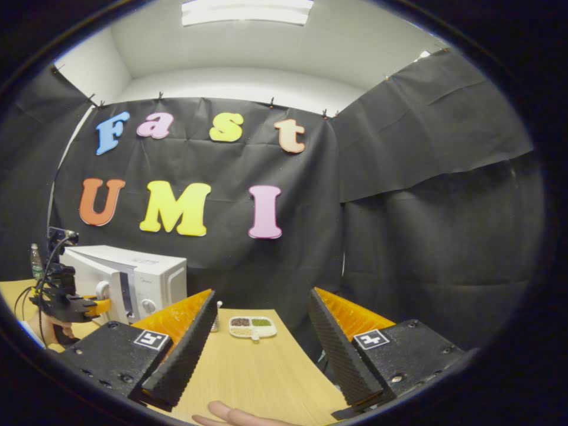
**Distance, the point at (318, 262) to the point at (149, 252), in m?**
It comes to 0.896 m.

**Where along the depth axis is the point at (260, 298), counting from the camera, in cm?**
Its depth is about 88.7 cm.

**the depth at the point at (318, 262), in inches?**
39.1 in.

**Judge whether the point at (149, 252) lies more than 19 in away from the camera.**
yes

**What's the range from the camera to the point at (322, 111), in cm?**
Looks like 132.8 cm.

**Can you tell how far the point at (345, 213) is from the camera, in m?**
Roughly 1.085 m from the viewpoint.

